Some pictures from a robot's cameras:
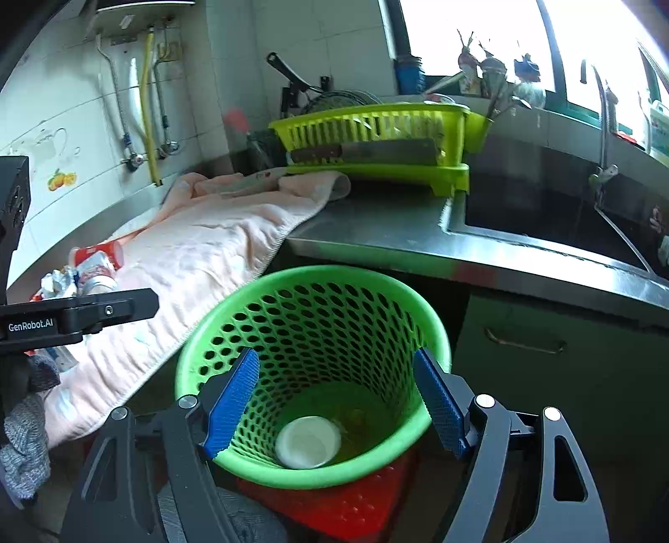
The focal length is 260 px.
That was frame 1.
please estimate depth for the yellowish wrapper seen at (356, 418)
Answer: 375 millimeters
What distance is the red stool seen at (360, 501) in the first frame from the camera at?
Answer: 278 millimeters
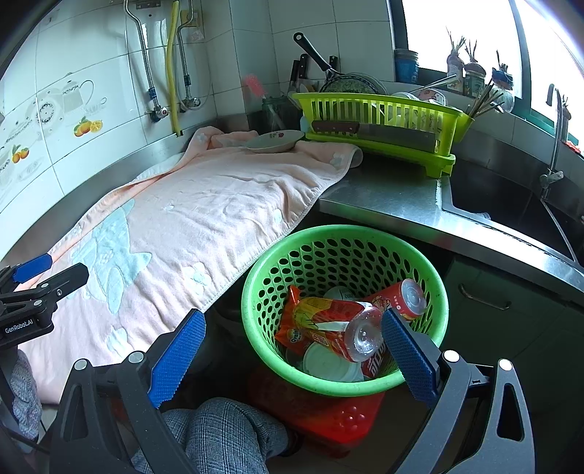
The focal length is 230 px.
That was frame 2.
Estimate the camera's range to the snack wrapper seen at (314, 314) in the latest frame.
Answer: 292 millimeters
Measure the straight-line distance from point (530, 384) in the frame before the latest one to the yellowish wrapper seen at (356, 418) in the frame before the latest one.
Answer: 287 millimeters
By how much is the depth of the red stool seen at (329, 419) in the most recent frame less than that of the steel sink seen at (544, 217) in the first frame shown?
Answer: 201 millimeters
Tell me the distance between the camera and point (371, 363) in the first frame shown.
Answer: 380 millimeters
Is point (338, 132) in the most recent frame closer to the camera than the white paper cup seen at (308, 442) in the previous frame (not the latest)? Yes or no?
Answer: no
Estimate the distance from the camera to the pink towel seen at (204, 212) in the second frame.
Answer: 381 millimeters
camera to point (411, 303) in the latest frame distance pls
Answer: 257 millimeters
